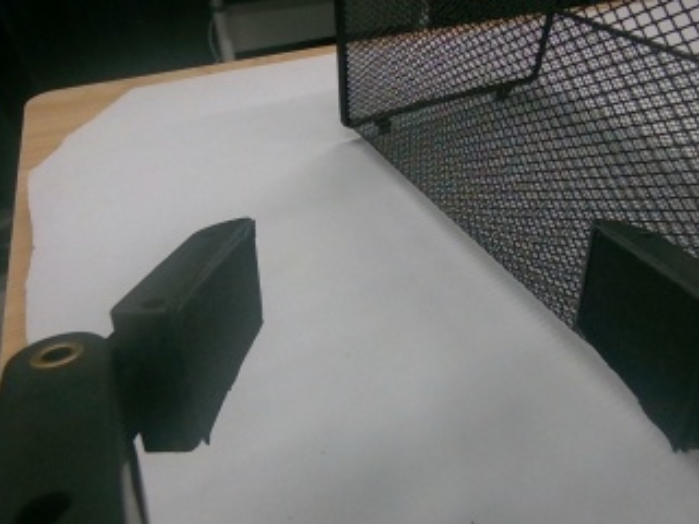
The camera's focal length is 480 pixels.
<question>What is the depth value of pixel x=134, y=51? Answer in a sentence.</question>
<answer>Relative to the camera, pixel x=134, y=51 sits at a depth of 1.378 metres.</answer>
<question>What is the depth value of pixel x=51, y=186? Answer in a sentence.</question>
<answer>Relative to the camera, pixel x=51, y=186 sits at a depth of 0.297 metres.</answer>
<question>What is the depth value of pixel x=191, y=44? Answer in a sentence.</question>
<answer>Relative to the camera, pixel x=191, y=44 sits at a depth of 1.511 metres.</answer>
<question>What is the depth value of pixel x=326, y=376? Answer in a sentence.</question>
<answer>Relative to the camera, pixel x=326, y=376 sits at a depth of 0.187 metres.</answer>
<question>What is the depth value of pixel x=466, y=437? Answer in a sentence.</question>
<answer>Relative to the camera, pixel x=466, y=437 sits at a depth of 0.164 metres.</answer>
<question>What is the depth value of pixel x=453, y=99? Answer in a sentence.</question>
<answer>Relative to the camera, pixel x=453, y=99 sits at a depth of 0.341 metres.</answer>
